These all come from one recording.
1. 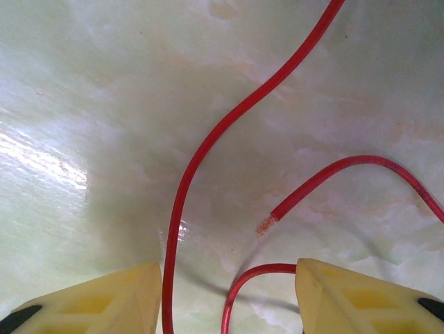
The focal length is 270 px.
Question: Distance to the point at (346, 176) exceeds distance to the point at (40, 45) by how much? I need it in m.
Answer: 0.034 meters

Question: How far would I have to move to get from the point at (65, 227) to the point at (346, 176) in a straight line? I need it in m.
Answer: 0.102 meters

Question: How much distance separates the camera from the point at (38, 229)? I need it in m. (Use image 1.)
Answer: 0.088 meters

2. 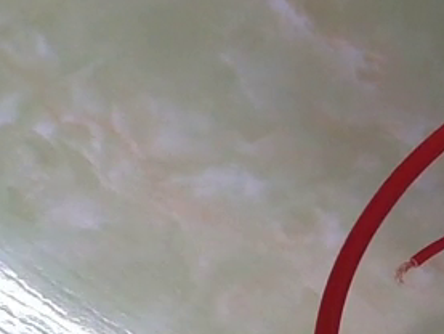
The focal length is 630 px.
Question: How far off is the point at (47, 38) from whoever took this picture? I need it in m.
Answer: 0.199 meters

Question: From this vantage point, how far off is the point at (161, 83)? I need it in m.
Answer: 0.196 meters

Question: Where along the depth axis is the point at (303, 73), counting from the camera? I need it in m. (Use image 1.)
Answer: 0.087 meters

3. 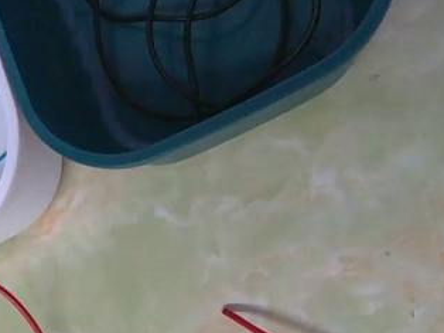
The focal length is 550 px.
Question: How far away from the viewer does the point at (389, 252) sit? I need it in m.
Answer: 0.253 meters

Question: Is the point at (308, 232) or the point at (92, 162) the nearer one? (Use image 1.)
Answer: the point at (92, 162)

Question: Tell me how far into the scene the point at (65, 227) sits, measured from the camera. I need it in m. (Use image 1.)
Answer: 0.089 meters

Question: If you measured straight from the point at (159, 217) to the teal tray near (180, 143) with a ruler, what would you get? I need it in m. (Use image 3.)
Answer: 0.075 meters

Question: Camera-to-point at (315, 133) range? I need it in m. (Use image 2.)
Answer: 0.192 meters

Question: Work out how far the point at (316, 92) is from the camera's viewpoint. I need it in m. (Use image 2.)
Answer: 0.191 meters

